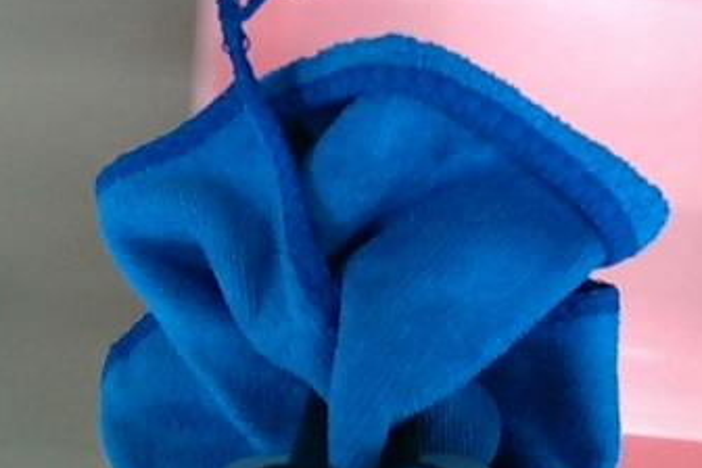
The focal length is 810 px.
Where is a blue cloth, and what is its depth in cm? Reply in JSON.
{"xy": [368, 230], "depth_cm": 14.1}
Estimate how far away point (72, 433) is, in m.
0.372
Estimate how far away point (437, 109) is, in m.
0.142
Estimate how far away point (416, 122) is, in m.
0.141
